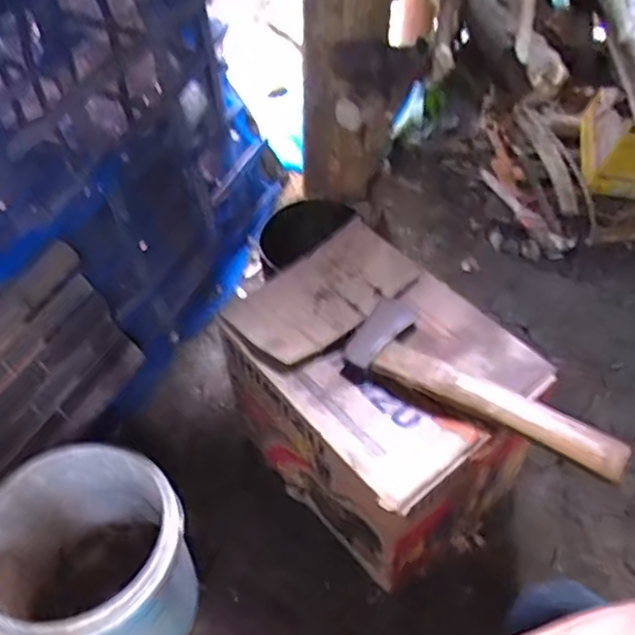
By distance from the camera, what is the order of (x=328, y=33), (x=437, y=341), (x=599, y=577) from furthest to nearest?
1. (x=328, y=33)
2. (x=599, y=577)
3. (x=437, y=341)

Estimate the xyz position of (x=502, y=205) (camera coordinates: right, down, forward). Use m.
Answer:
(0.316, -0.191, 1.146)

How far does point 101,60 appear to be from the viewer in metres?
1.038

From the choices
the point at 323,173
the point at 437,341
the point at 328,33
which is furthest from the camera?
the point at 323,173

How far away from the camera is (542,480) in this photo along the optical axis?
0.811m

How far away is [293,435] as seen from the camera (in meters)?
0.675

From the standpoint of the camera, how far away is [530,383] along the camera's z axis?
0.630 m

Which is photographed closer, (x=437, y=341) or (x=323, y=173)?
(x=437, y=341)

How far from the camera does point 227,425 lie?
88.7cm

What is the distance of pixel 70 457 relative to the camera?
68.4 cm

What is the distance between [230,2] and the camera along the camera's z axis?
163.6 centimetres

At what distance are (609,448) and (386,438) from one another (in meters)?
0.190

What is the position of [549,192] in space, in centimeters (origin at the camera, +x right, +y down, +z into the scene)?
(40.1, -21.6, 115.3)

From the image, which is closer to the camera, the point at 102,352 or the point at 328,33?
the point at 102,352

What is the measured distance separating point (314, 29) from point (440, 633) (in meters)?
0.741

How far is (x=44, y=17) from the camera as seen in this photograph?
1001mm

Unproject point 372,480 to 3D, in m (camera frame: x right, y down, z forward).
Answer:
(0.048, 0.140, 0.577)

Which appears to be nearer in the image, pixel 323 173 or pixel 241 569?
pixel 241 569

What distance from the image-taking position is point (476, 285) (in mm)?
1028

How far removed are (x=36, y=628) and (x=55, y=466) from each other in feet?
0.553

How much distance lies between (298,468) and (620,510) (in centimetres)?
39.1

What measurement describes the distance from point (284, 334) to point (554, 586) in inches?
14.43

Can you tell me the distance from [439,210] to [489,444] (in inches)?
24.10
